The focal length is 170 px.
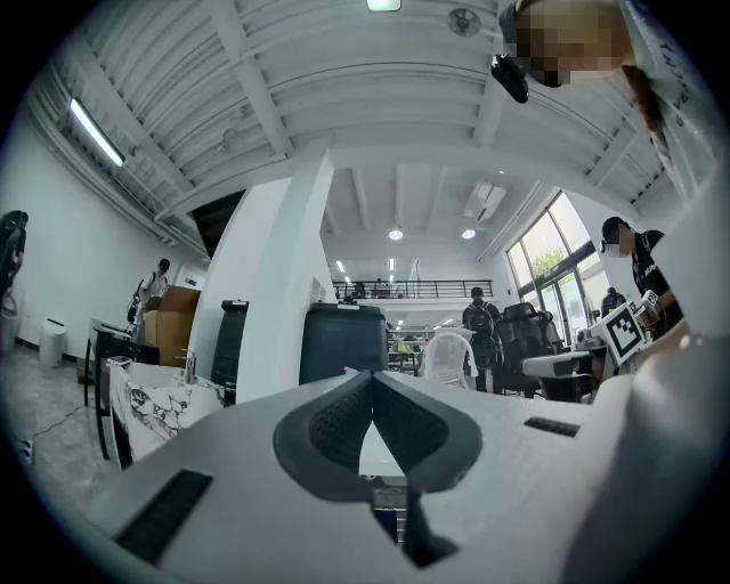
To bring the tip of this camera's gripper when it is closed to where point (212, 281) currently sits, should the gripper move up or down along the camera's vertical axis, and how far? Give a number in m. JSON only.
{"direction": "up", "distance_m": 0.109}

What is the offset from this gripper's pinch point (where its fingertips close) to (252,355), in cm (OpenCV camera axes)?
(-53.3, 25.6, 56.1)

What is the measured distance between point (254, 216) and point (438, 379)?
2.254 meters

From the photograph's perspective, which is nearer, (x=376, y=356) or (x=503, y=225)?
(x=376, y=356)

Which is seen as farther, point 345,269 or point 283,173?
point 345,269

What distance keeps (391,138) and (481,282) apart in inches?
276.60

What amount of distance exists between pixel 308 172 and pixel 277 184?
1137 millimetres

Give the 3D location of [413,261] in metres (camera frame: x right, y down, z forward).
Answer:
(1.919, -1.095, 7.021)

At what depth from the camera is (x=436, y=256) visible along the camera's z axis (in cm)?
684.7

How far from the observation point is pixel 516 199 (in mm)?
3840

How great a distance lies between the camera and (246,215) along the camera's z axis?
148.3 centimetres

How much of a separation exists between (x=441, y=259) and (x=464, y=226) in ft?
5.322

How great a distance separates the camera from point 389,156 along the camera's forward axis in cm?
134.6

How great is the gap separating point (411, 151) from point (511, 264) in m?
6.573

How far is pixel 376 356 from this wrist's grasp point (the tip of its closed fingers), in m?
0.963

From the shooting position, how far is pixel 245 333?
2.338 feet

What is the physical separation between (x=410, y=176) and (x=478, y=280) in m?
4.936

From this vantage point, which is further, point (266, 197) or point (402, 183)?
point (402, 183)

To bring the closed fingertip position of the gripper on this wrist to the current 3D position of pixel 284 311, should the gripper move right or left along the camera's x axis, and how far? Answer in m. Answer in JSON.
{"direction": "left", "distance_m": 0.394}

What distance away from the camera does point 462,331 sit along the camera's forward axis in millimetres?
1023

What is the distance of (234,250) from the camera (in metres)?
1.366

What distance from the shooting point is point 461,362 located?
1.030 metres

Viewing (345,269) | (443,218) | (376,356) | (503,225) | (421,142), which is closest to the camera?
(376,356)

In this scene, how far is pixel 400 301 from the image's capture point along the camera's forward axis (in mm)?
6713

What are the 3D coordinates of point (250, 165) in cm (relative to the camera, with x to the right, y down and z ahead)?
(-121.2, -126.3, 135.2)

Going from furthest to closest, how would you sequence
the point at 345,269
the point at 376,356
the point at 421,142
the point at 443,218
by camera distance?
the point at 345,269
the point at 443,218
the point at 421,142
the point at 376,356

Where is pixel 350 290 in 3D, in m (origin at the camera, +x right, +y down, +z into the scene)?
(-0.655, 0.094, 6.618)
